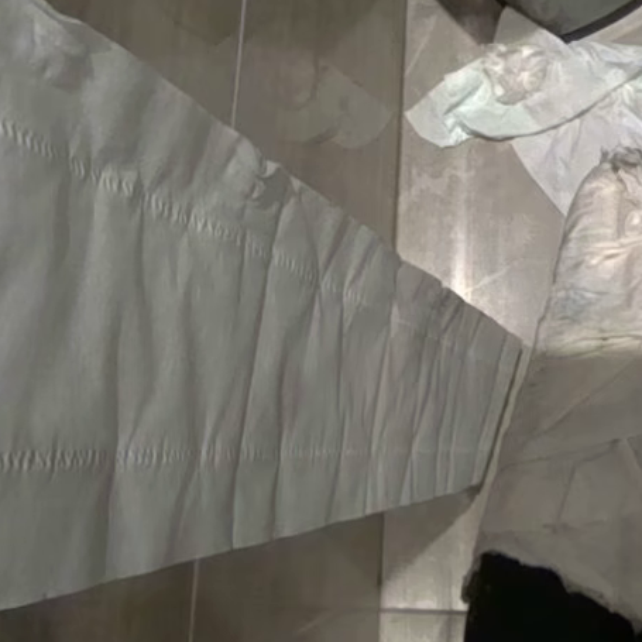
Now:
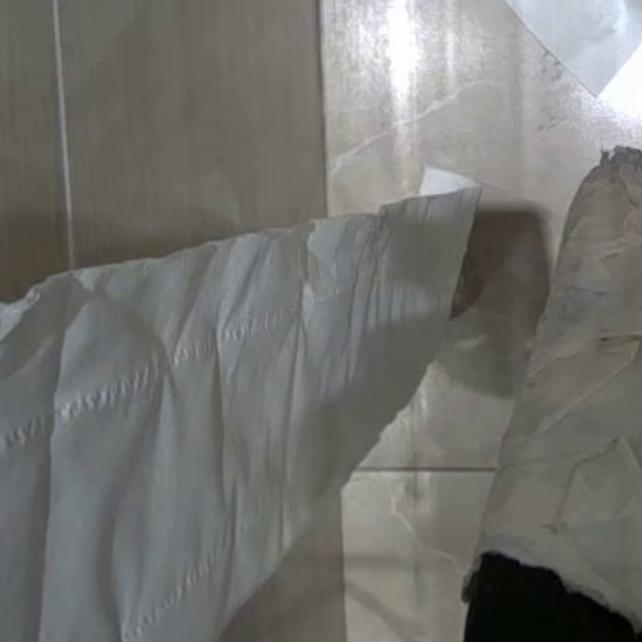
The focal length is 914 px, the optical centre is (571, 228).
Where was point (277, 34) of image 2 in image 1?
[365, 210]
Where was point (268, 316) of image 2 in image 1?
[371, 303]
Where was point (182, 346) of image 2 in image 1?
[326, 276]
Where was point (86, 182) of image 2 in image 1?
hidden
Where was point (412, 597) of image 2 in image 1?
out of view
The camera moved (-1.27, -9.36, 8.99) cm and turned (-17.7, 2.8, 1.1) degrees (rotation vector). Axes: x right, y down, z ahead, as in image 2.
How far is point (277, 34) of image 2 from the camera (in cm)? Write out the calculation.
Same point in image 1: (365, 210)
Lens distortion: small
Without the rotation = (365, 210) rotated by (17.7, -2.8, -1.1) degrees = (301, -81)
Disparity in y = -81 - 34 = -115 px
Pixels from centre = -81 - 228 = -309 px
Depth = (focal length * move down - pixels from centre * move ahead) / disparity = (914 * (-9.36) - (-309) * 8.99) / (-115) = (-8555.04 - (-2777.91)) / (-115) = -5777.13 / (-115) = 50.2 cm
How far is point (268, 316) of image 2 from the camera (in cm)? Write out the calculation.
Same point in image 1: (371, 303)
Lens distortion: small
Without the rotation = (371, 303) rotated by (17.7, -2.8, -1.1) degrees = (317, 20)
Disparity in y = 20 - 316 = -296 px
Pixels from centre = 20 - 228 = -208 px
Depth = (focal length * move down - pixels from centre * move ahead) / disparity = (914 * (-9.36) - (-208) * 8.99) / (-296) = (-8555.04 - (-1869.92)) / (-296) = -6685.12 / (-296) = 22.6 cm
